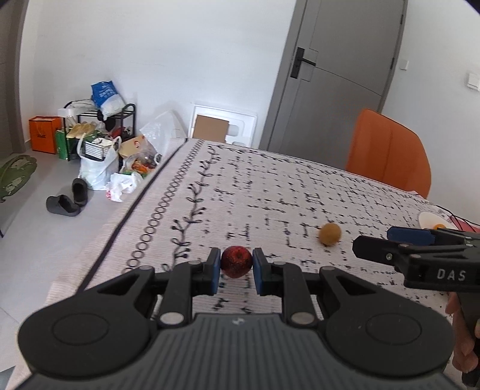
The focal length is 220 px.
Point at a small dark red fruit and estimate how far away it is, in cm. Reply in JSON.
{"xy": [235, 262], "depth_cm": 13.4}
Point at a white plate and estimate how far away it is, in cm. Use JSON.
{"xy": [427, 220], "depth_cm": 29.8}
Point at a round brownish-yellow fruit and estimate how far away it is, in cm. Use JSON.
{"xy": [330, 232], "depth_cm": 23.0}
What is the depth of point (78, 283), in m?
0.13
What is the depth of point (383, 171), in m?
0.72
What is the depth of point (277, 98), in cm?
145.4
